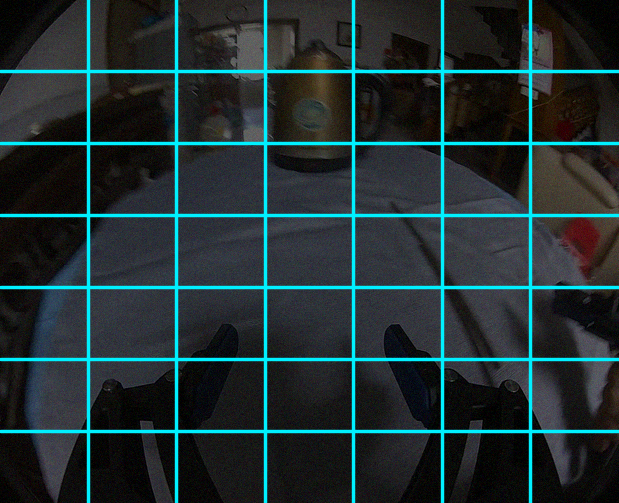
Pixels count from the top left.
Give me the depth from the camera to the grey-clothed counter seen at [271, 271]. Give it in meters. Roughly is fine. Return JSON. {"value_m": 0.21}
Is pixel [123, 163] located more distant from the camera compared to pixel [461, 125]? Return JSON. {"value": false}
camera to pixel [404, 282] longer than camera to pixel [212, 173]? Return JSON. {"value": false}
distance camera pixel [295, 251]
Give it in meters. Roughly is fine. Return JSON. {"value_m": 0.23}
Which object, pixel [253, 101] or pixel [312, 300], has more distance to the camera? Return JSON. {"value": "pixel [253, 101]"}
